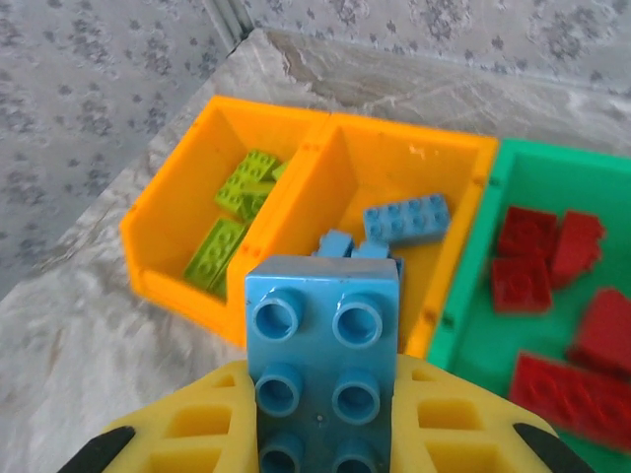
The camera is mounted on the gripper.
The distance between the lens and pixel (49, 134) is 17 inches.
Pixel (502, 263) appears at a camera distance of 10 inches.
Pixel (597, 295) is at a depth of 9 inches.
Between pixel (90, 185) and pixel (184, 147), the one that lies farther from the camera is pixel (90, 185).
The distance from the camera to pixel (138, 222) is 12 inches.
